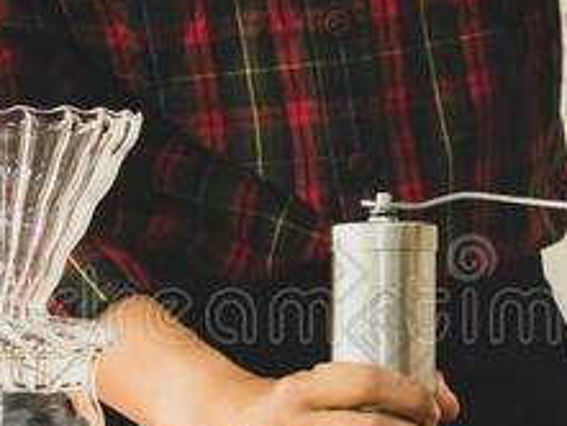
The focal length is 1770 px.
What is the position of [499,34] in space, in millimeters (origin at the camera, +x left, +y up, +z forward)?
(-155, 128, 1272)

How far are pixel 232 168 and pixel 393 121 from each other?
119 mm

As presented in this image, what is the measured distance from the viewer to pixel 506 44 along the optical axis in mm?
1279

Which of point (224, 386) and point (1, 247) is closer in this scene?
point (1, 247)

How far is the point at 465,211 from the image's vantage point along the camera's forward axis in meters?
1.27

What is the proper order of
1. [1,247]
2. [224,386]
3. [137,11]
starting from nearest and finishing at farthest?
1. [1,247]
2. [224,386]
3. [137,11]

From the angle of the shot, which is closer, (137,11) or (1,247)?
(1,247)

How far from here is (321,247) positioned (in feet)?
4.06

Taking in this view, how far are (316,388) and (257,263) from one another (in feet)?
1.51

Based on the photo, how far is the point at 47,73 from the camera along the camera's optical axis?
4.05ft

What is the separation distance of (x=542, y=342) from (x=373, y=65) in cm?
27

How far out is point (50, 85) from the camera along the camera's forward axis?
123 centimetres

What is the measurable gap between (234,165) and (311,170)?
0.05 m

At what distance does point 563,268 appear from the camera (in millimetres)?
1623

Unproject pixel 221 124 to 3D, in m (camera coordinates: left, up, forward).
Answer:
(0.04, 0.06, 1.24)

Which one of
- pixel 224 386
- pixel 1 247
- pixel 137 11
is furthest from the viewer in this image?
pixel 137 11

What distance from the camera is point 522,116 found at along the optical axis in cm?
129

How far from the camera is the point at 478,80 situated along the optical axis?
1.26m

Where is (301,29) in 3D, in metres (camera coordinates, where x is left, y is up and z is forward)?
(-0.01, 0.13, 1.24)

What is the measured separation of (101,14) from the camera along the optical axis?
1241 millimetres

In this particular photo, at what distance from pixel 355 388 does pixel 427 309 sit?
0.05 meters

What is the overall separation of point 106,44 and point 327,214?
195 millimetres
